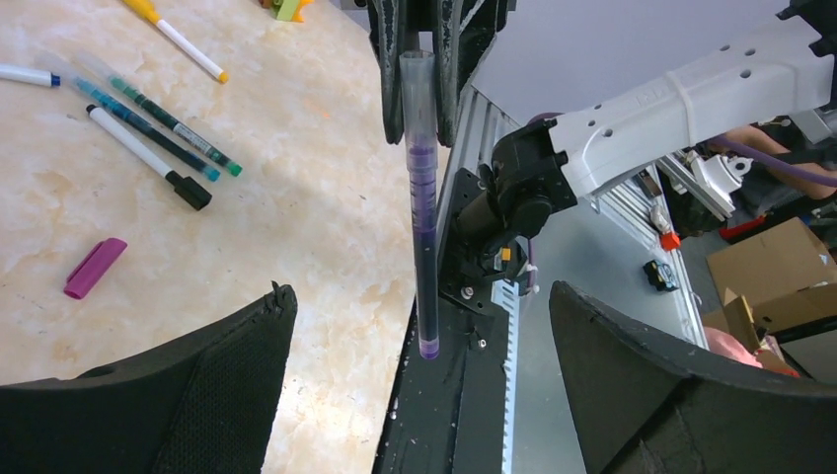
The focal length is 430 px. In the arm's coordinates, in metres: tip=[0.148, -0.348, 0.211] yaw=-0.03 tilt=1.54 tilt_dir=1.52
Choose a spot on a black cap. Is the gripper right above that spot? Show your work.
Black cap: at (191, 193)
Going straight down, the gripper lands at: (258, 420)
Gap right in the image ≈ -0.090 m
Gap up in the image ≈ 0.143 m
Image right, in the arm's axes = (cos(yaw), sin(yaw)) = (cos(-0.03), sin(-0.03)) = (1.000, -0.030)
Image up, in the arm's axes = (-sin(yaw), cos(yaw)) = (0.030, 1.000)
Move = gap right × image right + gap up × image up = -0.090 × (1.000, -0.030) + 0.143 × (0.030, 1.000) = (-0.086, 0.146) m
Goal = tip + move = (0.148, -0.348) + (-0.086, 0.146) = (0.062, -0.202) m
Distance to move = √((-0.086)² + 0.146²) = 0.169 m
Lined up (within 0.02 m)? 0.169 ≥ 0.02, so no
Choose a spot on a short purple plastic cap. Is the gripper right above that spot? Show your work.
Short purple plastic cap: at (95, 267)
Going straight down, the gripper lands at: (258, 420)
Gap right in the image ≈ -0.121 m
Gap up in the image ≈ 0.067 m
Image right, in the arm's axes = (cos(yaw), sin(yaw)) = (cos(-0.03), sin(-0.03)) = (1.000, -0.030)
Image up, in the arm's axes = (-sin(yaw), cos(yaw)) = (0.030, 1.000)
Move = gap right × image right + gap up × image up = -0.121 × (1.000, -0.030) + 0.067 × (0.030, 1.000) = (-0.119, 0.071) m
Goal = tip + move = (0.148, -0.348) + (-0.119, 0.071) = (0.029, -0.277) m
Distance to move = √((-0.119)² + 0.071²) = 0.139 m
Lined up (within 0.02 m)? 0.139 ≥ 0.02, so no
